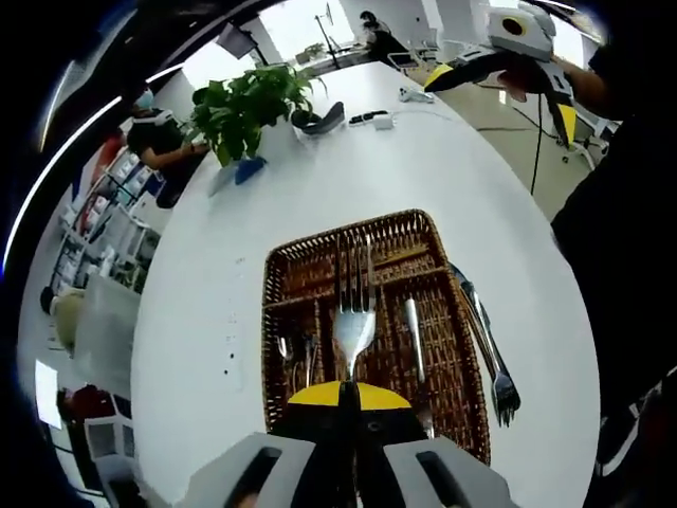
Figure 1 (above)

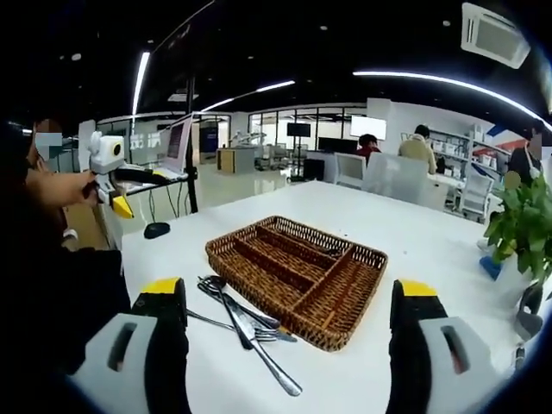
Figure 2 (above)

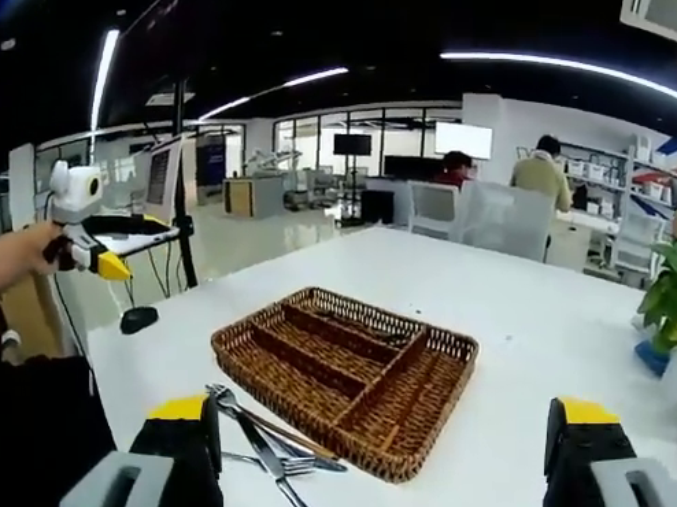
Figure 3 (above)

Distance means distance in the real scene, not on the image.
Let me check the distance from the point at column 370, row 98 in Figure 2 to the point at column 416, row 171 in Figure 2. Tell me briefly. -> Looks like 4587 millimetres.
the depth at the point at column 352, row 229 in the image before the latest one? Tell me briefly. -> Roughly 592 millimetres from the viewpoint.
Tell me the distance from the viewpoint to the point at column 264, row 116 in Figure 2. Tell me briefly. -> Close to 5748 millimetres.
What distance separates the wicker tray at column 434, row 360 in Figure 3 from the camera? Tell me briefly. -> Estimated at 424 millimetres.
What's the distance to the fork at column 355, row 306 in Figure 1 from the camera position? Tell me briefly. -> Around 136 millimetres.
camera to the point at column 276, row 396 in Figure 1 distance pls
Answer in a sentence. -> The depth is 254 millimetres.
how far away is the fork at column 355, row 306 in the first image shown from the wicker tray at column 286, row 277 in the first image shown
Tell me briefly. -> approx 248 millimetres
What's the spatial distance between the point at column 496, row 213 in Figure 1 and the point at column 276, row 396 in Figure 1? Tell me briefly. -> About 436 millimetres.
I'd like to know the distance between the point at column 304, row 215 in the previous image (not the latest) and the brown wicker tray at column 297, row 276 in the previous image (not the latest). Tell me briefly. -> Close to 387 millimetres.
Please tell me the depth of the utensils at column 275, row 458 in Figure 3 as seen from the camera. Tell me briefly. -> Roughly 265 millimetres from the viewpoint.
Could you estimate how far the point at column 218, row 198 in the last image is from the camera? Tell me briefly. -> Depth: 6135 millimetres.
